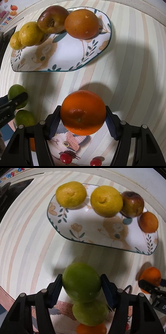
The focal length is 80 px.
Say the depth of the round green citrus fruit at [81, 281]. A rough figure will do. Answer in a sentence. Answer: Along the camera's viewing axis, the round green citrus fruit at [81, 281] is 9 cm out.
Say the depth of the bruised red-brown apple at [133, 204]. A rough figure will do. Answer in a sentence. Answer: Along the camera's viewing axis, the bruised red-brown apple at [133, 204] is 12 cm out.
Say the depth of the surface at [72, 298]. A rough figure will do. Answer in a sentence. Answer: Along the camera's viewing axis, the surface at [72, 298] is 9 cm out.
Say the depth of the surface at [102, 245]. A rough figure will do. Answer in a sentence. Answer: Along the camera's viewing axis, the surface at [102, 245] is 15 cm out.
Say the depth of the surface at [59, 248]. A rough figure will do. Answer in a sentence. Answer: Along the camera's viewing axis, the surface at [59, 248] is 15 cm out.
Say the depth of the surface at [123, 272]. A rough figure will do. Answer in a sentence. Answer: Along the camera's viewing axis, the surface at [123, 272] is 15 cm out.
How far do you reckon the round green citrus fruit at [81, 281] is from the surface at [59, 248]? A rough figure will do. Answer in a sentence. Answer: A string stretched from the round green citrus fruit at [81, 281] to the surface at [59, 248] would measure 9 cm.
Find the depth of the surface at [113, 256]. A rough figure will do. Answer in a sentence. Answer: In this image, the depth of the surface at [113, 256] is roughly 15 cm.
